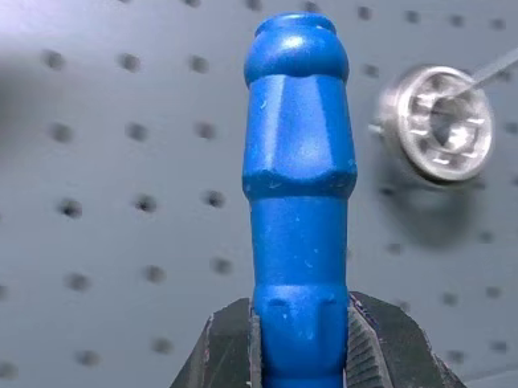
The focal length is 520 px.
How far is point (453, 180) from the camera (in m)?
0.21
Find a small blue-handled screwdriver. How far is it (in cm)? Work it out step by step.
Location: (300, 172)
Opposite edges: (255, 263), (345, 263)
Size in the image = 345 - 255 = 90 px
Actual size ~ 1.6 cm
Depth = focal length * actual size / size in the image = 520 * 1.6 / 90 = 9.2 cm
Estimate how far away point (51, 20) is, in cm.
18.9
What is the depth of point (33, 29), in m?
0.19
